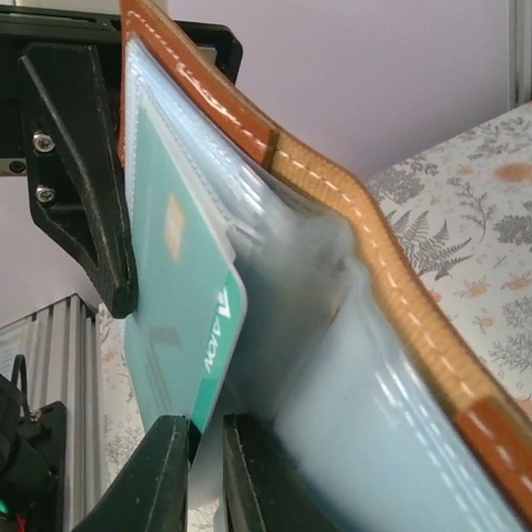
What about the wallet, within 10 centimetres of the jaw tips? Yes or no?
yes

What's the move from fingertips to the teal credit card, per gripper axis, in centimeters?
0.5 to the left, then 2.3 up, then 0.7 forward

